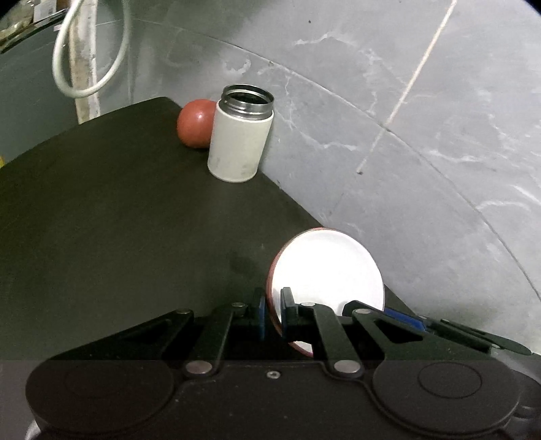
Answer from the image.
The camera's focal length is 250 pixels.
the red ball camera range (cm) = 28.8
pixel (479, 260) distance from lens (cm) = 18.9
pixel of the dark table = (101, 203)
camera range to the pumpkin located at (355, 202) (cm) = Not visible
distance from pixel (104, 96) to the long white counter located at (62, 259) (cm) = Can't see any long white counter
